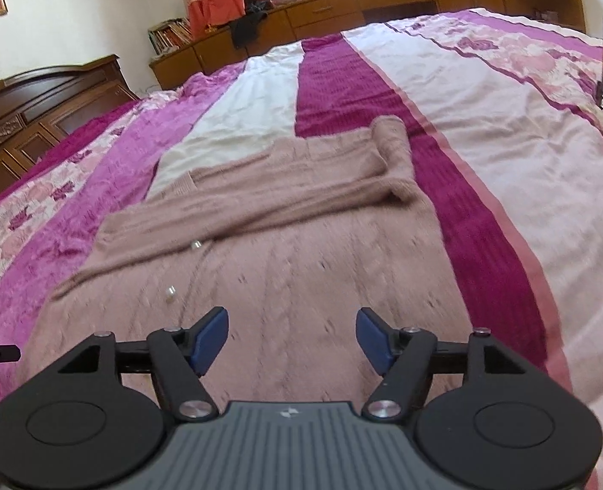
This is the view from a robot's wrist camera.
1. How far does the camera sit from point column 369, row 226?
[1] 48.5 centimetres [2] 25.1 centimetres
[2]
2. How far does the camera sit from point column 20, row 305?
[1] 73.5 centimetres [2] 37.9 centimetres
[2]
3. Report the depth value at point column 330, row 24.
[1] 191.4 centimetres [2] 90.5 centimetres [3] 42.8 centimetres [4] 404.9 centimetres
[1]
4. I want to know how far point column 386, row 88 is from the camera.
[1] 50.6 centimetres [2] 88.1 centimetres
[1]
5. What's the distance to point column 530, row 124 from the camera position?
[1] 60.0 centimetres [2] 29.2 centimetres
[2]
6. What distance is point column 143, row 295 from the camera at?
[1] 7.4 centimetres [2] 18.0 centimetres [3] 28.1 centimetres [4] 11.6 centimetres
[3]
7. Let me know the depth of point column 282, row 60.
[1] 56.8 centimetres [2] 112.1 centimetres
[2]
8. how far away is point column 386, row 88 from point column 282, row 60
[1] 130.3 centimetres [2] 79.8 centimetres
[2]
